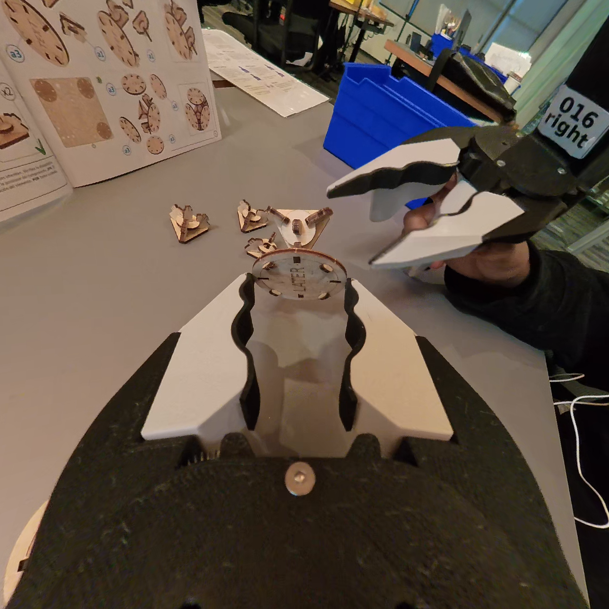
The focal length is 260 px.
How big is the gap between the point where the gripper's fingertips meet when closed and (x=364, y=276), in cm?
13.1

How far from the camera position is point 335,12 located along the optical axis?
2.89 metres

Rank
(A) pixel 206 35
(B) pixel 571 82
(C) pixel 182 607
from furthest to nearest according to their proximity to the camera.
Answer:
(A) pixel 206 35 > (B) pixel 571 82 > (C) pixel 182 607

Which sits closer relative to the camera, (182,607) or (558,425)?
(182,607)

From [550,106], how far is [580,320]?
9.19 inches

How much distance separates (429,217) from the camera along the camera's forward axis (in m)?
0.22

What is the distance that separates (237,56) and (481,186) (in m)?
0.58

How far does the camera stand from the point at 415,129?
12.98 inches

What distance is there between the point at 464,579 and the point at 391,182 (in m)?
0.19

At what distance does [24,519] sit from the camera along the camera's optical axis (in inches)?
4.04

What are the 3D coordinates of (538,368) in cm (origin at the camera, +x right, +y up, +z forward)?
(26.3, -7.1, 28.7)

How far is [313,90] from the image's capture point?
1.824 ft

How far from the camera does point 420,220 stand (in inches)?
8.84

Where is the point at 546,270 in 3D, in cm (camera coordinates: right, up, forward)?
(26.0, 3.6, 27.4)

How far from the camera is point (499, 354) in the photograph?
0.902ft

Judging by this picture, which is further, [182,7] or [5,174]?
[182,7]

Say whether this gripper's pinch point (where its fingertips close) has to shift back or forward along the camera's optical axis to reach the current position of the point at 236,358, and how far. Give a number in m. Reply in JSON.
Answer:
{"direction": "back", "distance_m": 0.070}

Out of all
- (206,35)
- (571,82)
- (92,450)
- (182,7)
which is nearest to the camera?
(92,450)

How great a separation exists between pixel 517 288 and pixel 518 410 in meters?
0.13

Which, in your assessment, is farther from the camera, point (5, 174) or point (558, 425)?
point (558, 425)

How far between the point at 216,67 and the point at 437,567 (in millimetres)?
612

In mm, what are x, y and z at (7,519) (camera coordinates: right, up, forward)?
(-118, -85, 101)

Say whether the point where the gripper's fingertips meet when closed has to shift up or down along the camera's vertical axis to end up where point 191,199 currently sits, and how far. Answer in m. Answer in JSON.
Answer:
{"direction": "up", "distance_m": 0.083}

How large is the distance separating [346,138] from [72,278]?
0.38m

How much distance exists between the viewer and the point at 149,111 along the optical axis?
228 millimetres

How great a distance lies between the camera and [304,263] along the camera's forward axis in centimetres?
12.7

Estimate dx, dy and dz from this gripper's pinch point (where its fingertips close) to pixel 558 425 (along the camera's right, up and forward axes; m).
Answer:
(0.265, -0.141, 0.115)
